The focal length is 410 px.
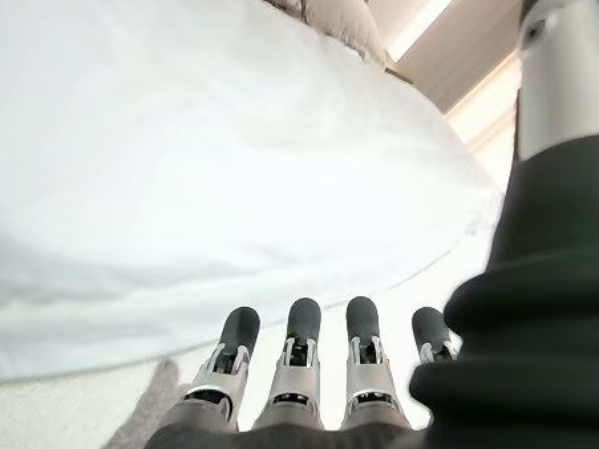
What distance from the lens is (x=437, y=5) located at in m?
2.741

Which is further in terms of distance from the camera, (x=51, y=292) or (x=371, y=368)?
(x=51, y=292)

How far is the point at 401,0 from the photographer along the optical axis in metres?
2.567

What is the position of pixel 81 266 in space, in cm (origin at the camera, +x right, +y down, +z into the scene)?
(-13.6, 2.7, 27.4)

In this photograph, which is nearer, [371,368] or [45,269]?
[371,368]

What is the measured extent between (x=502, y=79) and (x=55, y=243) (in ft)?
10.123

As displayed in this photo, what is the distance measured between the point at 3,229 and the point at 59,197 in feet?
0.129

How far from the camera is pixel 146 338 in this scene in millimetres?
267

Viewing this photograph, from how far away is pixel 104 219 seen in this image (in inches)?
11.88

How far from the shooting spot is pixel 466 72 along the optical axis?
9.302 feet

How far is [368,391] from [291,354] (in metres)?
0.028

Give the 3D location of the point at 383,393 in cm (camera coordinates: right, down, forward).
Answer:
(2.2, 4.5, 10.7)

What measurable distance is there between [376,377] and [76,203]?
26.2cm

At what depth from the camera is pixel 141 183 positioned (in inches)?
13.31

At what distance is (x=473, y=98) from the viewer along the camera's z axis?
288.8cm

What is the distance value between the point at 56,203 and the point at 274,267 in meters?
0.169

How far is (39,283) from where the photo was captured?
0.844ft

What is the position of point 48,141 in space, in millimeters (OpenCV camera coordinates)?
(-183, -61, 319)

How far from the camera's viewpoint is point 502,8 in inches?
100.28

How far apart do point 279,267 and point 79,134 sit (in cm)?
19.3
